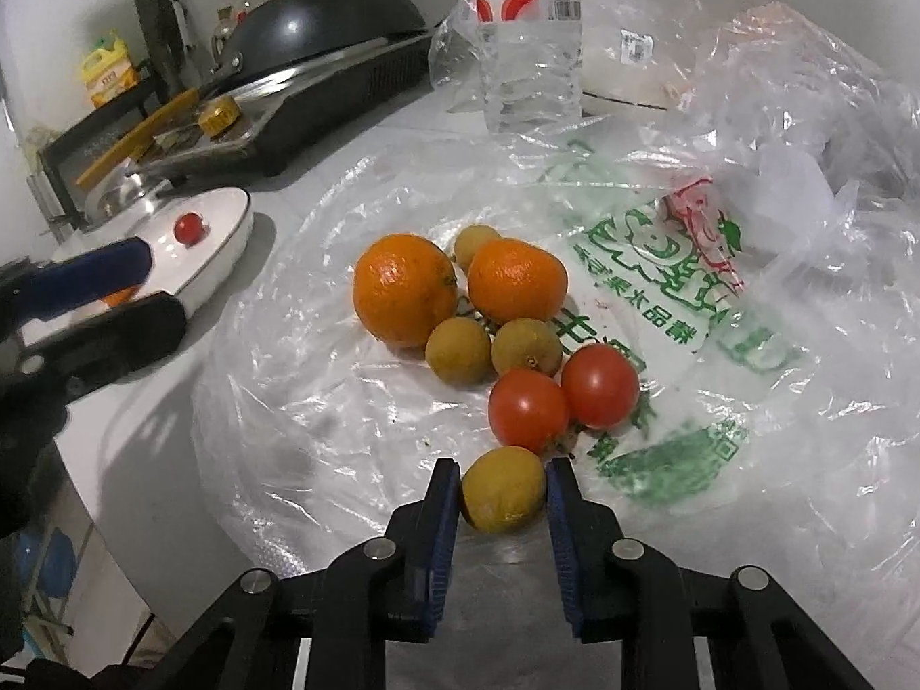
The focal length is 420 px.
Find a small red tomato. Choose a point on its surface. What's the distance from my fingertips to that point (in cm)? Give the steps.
Where the fingertips would meet: pixel (504, 475), depth ≈ 12.9 cm
Small red tomato: pixel (599, 383), depth ≈ 12.8 cm
Forward = object depth − fingertip depth = 12.8 − 12.9 = -0.1 cm
Right of the fingertips ≈ 3.0 cm
Down from the fingertips ≈ -2.9 cm
Distance = √(forward² + right² + down²) = √((-0.1)² + 3.0² + (-2.9)²) = 4.2 cm
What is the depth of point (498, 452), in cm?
11.7
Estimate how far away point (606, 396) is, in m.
0.128
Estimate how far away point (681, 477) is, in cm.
12.7
